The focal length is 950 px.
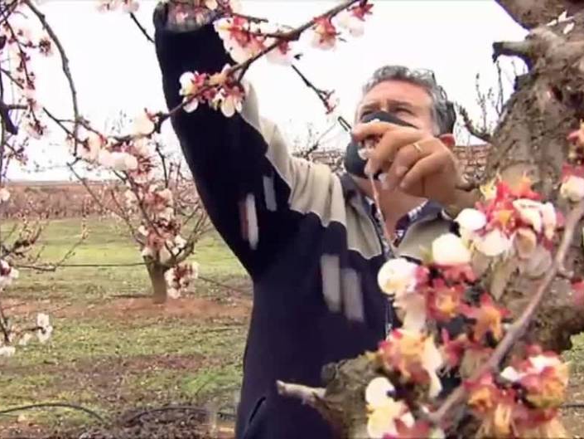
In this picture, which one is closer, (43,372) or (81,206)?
(43,372)

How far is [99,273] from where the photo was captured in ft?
36.1

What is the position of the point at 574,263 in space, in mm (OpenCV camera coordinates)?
(192, 30, 647)

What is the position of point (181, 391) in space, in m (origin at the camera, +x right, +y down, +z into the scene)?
(-0.69, 1.07, 5.91)

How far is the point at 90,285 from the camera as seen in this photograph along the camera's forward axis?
1014 cm

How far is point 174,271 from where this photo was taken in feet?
14.1

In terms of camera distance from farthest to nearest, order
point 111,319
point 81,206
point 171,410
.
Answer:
point 81,206 > point 111,319 > point 171,410

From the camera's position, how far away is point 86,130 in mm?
1909

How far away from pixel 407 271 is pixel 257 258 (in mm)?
927

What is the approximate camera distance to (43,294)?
31.7ft

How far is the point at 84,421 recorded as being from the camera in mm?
5356

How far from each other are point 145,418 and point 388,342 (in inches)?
189

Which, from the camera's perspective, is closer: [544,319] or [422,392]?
[422,392]

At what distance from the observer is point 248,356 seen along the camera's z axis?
4.88ft

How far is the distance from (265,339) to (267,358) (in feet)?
0.10

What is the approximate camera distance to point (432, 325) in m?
0.56

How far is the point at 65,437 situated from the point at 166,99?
4133 mm

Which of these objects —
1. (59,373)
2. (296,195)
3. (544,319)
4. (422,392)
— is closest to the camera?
(422,392)

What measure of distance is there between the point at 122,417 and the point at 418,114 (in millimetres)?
4085

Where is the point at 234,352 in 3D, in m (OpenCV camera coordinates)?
(-0.43, 0.97, 6.94)

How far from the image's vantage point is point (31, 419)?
5.46 meters

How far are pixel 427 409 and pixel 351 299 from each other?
2.96 feet

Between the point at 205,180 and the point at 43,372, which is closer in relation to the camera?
the point at 205,180
